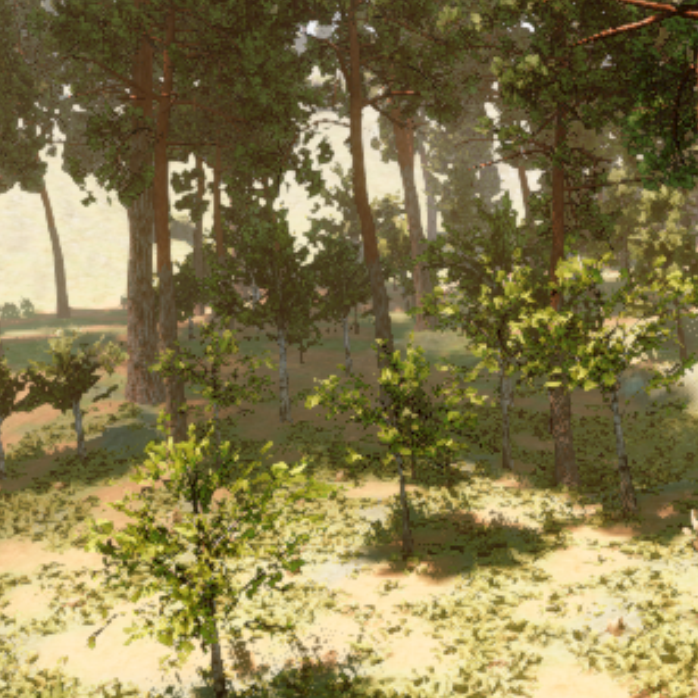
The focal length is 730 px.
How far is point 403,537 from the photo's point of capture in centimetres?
2082

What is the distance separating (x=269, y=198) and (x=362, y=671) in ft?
110

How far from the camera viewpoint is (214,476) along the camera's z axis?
46.4 feet

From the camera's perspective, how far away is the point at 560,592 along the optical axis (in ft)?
57.6

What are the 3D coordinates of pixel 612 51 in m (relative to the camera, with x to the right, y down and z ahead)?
(8.46, -9.58, 21.98)

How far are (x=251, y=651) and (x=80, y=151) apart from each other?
172ft

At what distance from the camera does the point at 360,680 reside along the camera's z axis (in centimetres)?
1549

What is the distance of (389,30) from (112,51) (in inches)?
499

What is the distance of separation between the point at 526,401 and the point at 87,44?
26.6m

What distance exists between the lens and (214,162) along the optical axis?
48465 millimetres

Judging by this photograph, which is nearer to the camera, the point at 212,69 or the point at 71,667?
the point at 71,667

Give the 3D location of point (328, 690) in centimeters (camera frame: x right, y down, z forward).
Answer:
(-41, 613, 1528)

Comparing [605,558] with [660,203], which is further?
[660,203]

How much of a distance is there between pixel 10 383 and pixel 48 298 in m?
38.6

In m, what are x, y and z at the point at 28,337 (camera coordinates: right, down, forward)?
(-22.16, -1.20, 50.71)

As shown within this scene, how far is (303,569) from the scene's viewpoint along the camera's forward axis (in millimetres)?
20616

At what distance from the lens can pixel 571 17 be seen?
21.1 metres

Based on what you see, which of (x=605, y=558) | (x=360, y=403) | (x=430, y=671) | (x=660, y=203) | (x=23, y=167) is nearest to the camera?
(x=430, y=671)

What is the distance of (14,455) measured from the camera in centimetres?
3256

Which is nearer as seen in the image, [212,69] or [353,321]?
[212,69]

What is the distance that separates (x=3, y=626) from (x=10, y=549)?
15.3 ft

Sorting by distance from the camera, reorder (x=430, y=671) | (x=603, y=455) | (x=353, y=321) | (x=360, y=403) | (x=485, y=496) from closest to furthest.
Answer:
(x=430, y=671) < (x=360, y=403) < (x=485, y=496) < (x=603, y=455) < (x=353, y=321)

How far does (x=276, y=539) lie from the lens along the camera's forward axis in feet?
75.0
